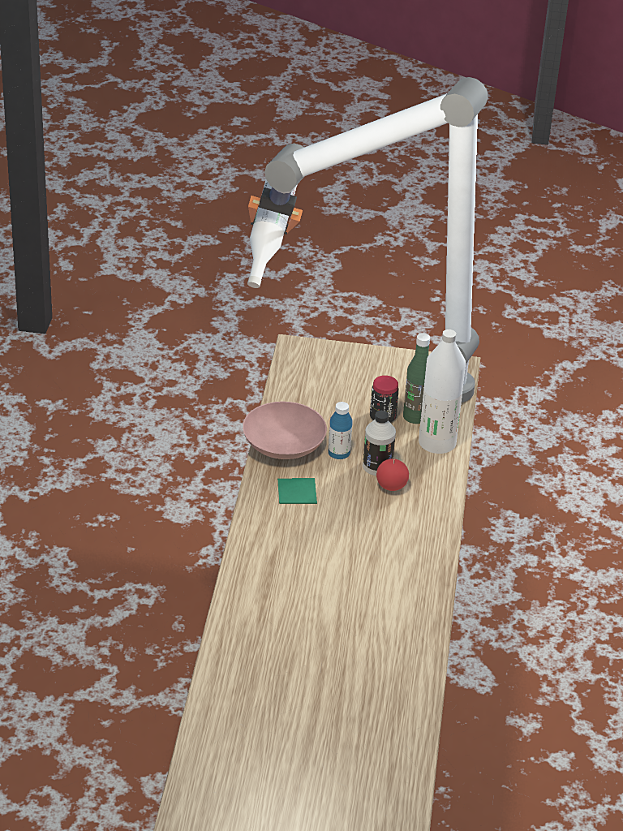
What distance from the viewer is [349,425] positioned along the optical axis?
4324 mm

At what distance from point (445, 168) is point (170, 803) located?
3468 millimetres

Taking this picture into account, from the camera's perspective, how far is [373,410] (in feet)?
14.662

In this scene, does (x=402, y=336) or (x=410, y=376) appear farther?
(x=402, y=336)

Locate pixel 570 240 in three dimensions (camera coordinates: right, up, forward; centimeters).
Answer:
(84.8, 57.2, 625.1)

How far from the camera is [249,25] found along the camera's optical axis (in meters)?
7.337

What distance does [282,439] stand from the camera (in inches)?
173.94

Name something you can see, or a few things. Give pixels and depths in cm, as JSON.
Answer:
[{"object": "bottle", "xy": [340, 432], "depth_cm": 432.7}]

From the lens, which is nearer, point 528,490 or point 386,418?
point 386,418

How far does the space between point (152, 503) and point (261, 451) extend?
0.890 metres

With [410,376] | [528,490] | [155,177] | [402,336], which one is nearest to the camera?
[410,376]

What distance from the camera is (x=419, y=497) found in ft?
14.062

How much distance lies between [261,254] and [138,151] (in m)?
2.171

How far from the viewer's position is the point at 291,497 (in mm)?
4262

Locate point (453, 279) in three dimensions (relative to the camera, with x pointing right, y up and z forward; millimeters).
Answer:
(324, 311, 4372)

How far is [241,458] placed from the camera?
5.307m

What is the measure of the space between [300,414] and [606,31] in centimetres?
277.2

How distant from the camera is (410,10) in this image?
708.0 centimetres
